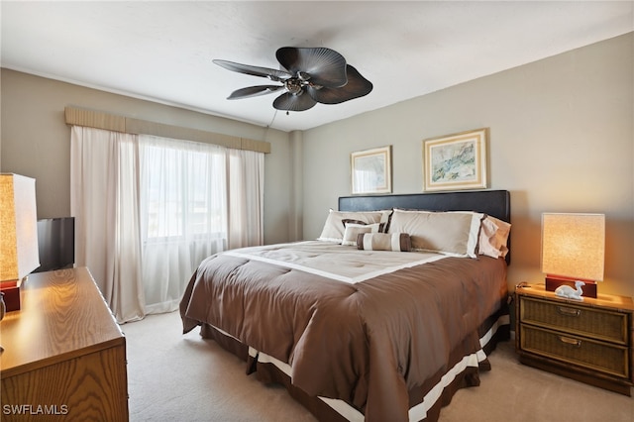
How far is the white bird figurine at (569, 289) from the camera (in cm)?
209.8
